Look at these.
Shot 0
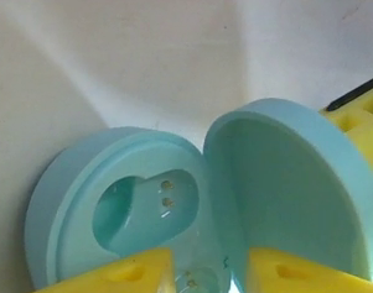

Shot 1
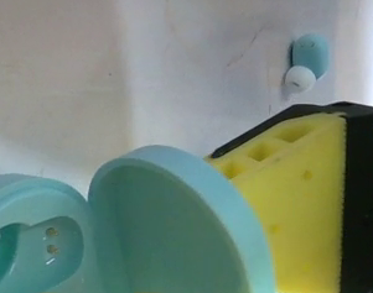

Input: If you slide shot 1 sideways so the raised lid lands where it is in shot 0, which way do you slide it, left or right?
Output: Right
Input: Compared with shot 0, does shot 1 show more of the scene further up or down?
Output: Up
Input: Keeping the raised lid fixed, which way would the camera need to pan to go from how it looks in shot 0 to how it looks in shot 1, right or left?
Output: Right
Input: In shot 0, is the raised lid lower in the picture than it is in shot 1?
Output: No
